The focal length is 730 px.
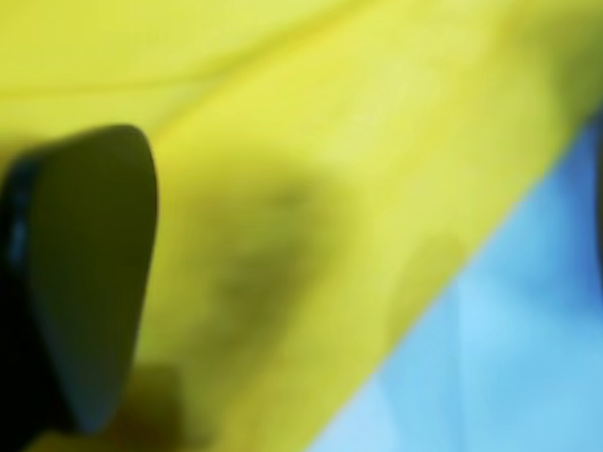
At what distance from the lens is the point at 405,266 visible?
0.166 metres

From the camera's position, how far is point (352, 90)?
0.160 meters

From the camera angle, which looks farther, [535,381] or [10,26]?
[535,381]

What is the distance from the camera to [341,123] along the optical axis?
0.523 feet

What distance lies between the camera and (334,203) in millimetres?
160

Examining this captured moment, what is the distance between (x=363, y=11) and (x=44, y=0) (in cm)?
6.5

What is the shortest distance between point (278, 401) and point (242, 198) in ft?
0.143

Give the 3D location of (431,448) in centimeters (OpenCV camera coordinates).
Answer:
(3.1, 5.3, 17.5)

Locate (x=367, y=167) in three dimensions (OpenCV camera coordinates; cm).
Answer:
(1.5, -1.3, 16.2)

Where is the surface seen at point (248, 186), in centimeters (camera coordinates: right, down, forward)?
(-1.1, -0.8, 15.3)

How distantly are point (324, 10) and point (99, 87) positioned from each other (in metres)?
0.048

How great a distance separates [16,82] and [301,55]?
5.6 centimetres

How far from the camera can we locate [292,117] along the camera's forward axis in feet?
0.511

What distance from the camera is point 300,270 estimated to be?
0.158 meters

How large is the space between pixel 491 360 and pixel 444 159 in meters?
0.052

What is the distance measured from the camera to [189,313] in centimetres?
15.1

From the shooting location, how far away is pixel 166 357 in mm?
150

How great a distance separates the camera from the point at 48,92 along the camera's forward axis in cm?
13.3
